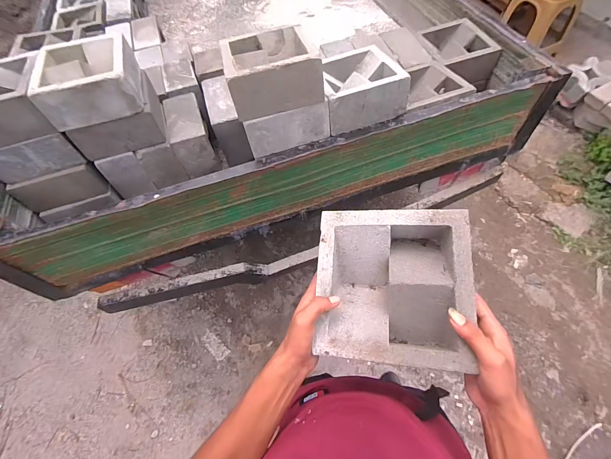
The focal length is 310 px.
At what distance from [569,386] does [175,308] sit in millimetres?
1774

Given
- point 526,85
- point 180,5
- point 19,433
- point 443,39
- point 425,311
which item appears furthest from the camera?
point 180,5

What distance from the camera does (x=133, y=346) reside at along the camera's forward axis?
1.432m

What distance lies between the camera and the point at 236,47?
28.37 inches

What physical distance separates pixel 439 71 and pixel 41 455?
77.97 inches

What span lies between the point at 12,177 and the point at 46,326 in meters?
1.036

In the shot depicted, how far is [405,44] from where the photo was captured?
966 millimetres

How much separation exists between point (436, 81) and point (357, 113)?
1.074 ft

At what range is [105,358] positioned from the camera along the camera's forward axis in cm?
140.4

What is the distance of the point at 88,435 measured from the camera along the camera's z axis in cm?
124.3

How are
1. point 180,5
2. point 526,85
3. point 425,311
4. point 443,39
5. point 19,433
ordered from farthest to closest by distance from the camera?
point 180,5 > point 19,433 > point 443,39 > point 526,85 > point 425,311

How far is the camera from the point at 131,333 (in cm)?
146.4

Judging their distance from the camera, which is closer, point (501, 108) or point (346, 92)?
point (346, 92)

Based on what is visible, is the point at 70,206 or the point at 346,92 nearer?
the point at 346,92

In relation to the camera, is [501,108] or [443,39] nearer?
[501,108]

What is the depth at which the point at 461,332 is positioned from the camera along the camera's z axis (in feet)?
1.160

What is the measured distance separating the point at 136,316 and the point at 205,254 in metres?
0.438

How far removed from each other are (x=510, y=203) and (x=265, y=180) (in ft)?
5.078

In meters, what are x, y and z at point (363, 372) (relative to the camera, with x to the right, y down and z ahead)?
(0.256, 0.630, 1.357)

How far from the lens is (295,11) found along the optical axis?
1563 millimetres

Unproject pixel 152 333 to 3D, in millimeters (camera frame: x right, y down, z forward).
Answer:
(-726, 497, 1465)

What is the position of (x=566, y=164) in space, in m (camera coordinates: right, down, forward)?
(1.443, -0.362, 1.700)

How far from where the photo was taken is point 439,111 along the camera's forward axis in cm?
78.2
